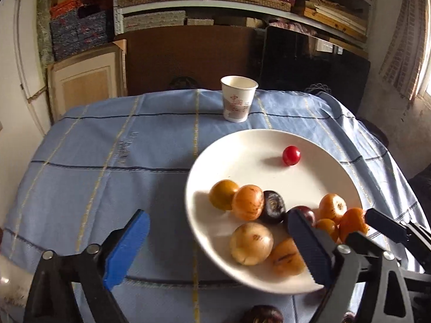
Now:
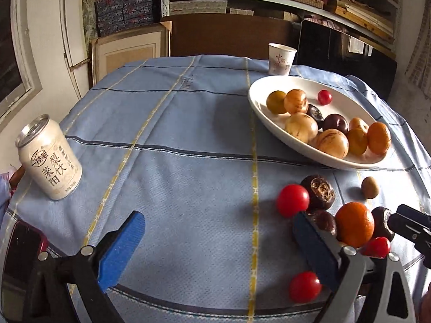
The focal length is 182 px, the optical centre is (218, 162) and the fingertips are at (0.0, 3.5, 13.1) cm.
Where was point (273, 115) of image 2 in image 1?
[219, 211]
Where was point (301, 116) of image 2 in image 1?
[251, 237]
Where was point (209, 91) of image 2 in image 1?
[147, 167]
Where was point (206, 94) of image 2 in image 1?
[142, 174]
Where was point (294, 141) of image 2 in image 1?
[240, 280]
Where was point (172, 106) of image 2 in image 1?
[105, 201]
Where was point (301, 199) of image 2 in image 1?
out of view
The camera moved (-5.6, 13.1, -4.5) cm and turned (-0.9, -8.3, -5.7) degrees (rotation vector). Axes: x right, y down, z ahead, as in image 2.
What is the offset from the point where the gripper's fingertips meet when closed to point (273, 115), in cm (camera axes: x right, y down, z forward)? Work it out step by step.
Match in image 1: (219, 211)
Lens distortion: small
With the camera's turn undone = (219, 211) rotated by (0.9, 8.3, 5.7) degrees = (241, 210)
Shift in y = 210 - 115 = 95 px
Pixels from centre = 210 - 162 = 48 px
Depth = (focal length * move down - pixels from centre * move ahead) / shift = (182 * 13.1 - 48 * (-4.5)) / 95 = (2384.2 - (-216)) / 95 = 2600.2 / 95 = 27.4 cm
Right of the camera ~ 8.7 cm
Down from the camera ~ -7.5 cm
From the fingertips = (right, down, depth) - fingertips = (8.7, -7.5, 27.4) - (0.0, 3.5, 13.1) = (8.7, -11.0, 14.3) cm
Is that point where the fingertips would close? no
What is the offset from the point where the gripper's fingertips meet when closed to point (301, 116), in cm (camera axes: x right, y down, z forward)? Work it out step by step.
Match in image 1: (251, 237)
Lens distortion: too large to triangulate
Depth by eye ~ 20.3 cm
Right of the camera ~ 10.3 cm
Down from the camera ~ -5.7 cm
From the fingertips = (right, down, depth) - fingertips = (10.3, -5.7, 20.3) - (0.0, 3.5, 13.1) = (10.3, -9.2, 7.2) cm
Is that point where the fingertips would close? no
